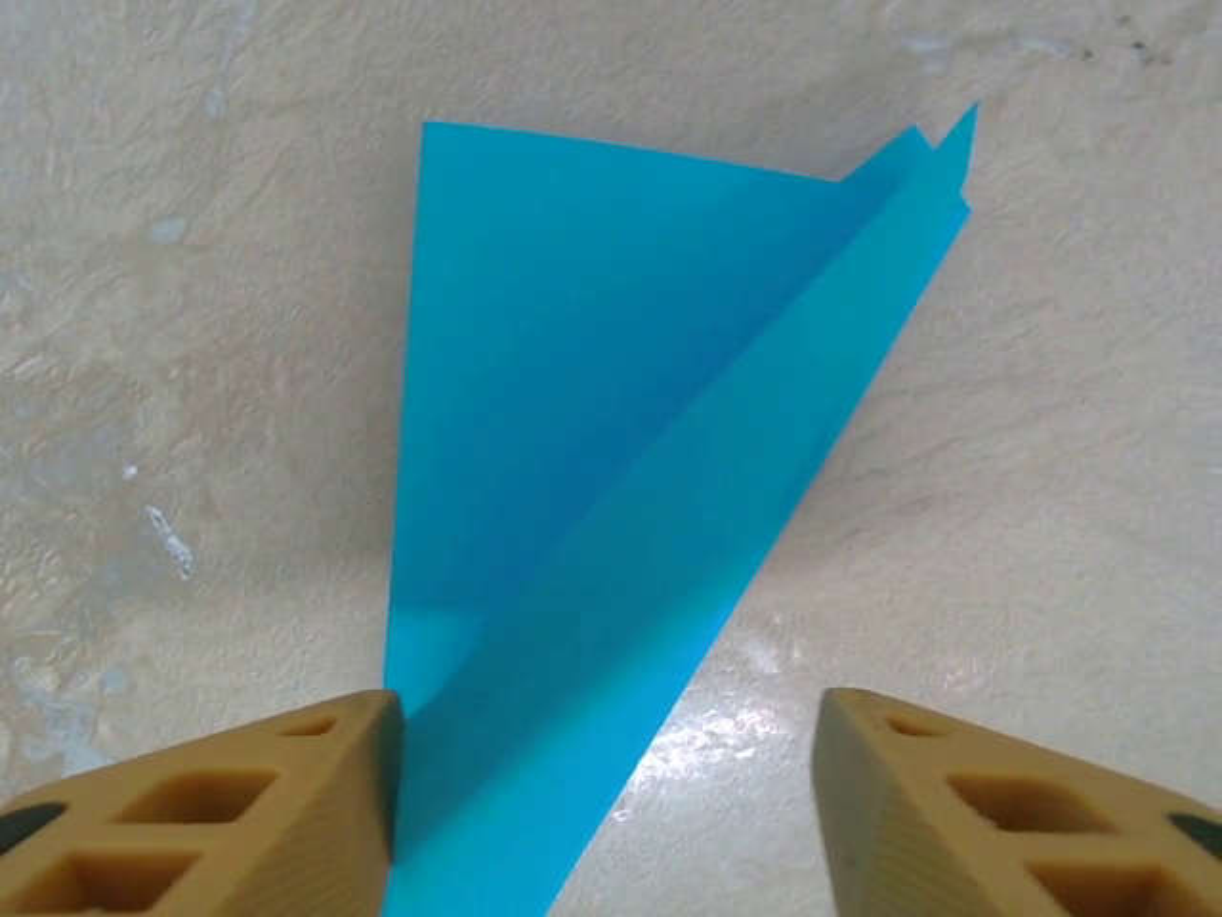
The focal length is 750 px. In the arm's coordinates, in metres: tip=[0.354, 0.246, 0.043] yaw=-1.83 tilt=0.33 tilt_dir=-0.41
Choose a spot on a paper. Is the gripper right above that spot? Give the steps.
Paper: at (652, 335)
Going straight down, the gripper lands at: (608, 690)
Error right in the picture ≈ 0.007 m
Error up in the picture ≈ 0.048 m
Picture right, in the arm's axes = (cos(yaw), sin(yaw)) = (cos(-1.83), sin(-1.83)) = (-0.256, -0.967)
Picture up, in the arm's axes = (-sin(yaw), cos(yaw)) = (0.967, -0.256)
Move = error right × picture right + error up × picture up = 0.007 × (-0.256, -0.967) + 0.048 × (0.967, -0.256) = (0.045, -0.019) m
Target = tip + move = (0.354, 0.246) + (0.045, -0.019) = (0.399, 0.227) m
Distance to move = √(0.045² + (-0.019)²) = 0.049 m
Lined up (within 0.02 m)? 0.049 ≥ 0.02, so no
